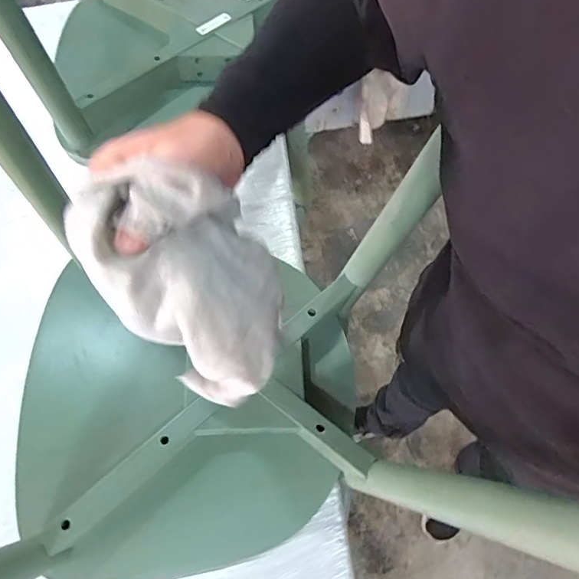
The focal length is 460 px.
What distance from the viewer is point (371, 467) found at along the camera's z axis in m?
0.491

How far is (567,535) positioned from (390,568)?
3.194 ft

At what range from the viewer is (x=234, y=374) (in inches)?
11.66

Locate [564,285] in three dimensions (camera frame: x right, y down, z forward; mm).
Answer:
(126, -2, 212)

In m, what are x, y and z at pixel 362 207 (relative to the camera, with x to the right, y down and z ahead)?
(0.240, -0.270, 1.510)

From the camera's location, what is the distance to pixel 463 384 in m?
0.478

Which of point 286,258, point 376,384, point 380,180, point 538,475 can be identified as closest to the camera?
point 538,475

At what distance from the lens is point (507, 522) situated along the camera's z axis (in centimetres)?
30.3

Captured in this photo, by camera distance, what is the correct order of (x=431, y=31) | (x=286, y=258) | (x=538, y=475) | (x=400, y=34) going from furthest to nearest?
1. (x=286, y=258)
2. (x=538, y=475)
3. (x=400, y=34)
4. (x=431, y=31)

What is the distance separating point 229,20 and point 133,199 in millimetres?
641

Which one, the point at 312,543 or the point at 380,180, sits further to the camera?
the point at 380,180

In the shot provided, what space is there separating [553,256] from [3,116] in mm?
469

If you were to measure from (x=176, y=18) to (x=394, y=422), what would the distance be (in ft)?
3.013

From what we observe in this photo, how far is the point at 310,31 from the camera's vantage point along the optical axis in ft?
1.098

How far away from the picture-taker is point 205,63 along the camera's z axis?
74.3 centimetres

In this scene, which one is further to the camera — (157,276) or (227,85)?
(227,85)

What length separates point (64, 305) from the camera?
604mm

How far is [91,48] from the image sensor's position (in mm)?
770

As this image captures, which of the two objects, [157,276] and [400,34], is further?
[400,34]

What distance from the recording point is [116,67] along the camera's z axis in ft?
2.364

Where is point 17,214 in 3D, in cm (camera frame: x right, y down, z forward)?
(-41.5, -11.4, 69.1)

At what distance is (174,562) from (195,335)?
37.0 centimetres

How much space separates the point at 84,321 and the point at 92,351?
1.65 inches
